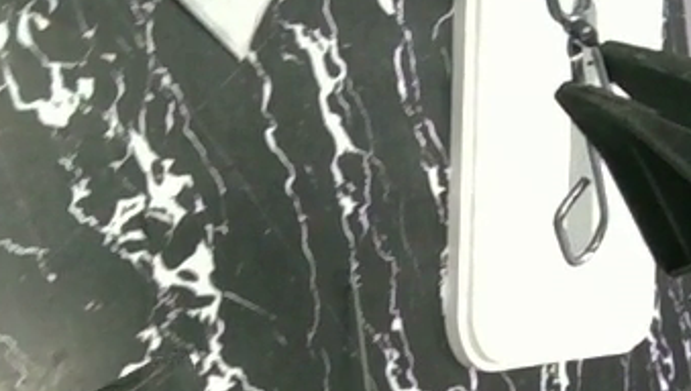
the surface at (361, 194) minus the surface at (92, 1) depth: 9.2 cm
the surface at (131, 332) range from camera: 34.6 cm
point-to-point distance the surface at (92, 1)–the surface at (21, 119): 5.3 cm
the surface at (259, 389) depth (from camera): 38.7 cm
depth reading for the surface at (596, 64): 32.5 cm
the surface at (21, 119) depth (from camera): 32.0 cm
